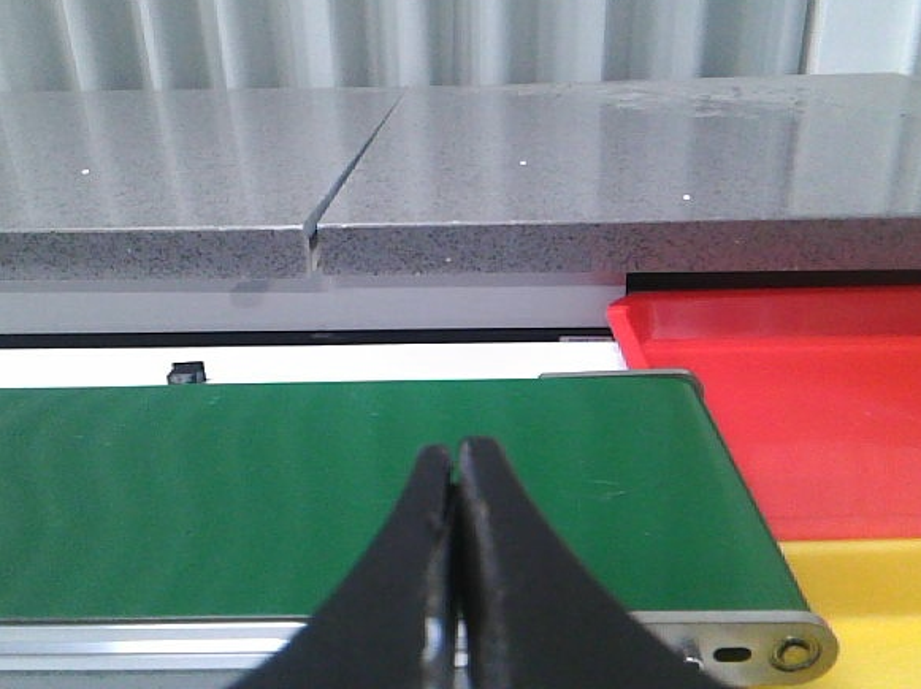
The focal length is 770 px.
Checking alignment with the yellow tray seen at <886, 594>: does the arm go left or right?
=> Right.
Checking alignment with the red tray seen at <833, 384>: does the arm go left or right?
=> Right.
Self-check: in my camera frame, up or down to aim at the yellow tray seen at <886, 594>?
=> Down.
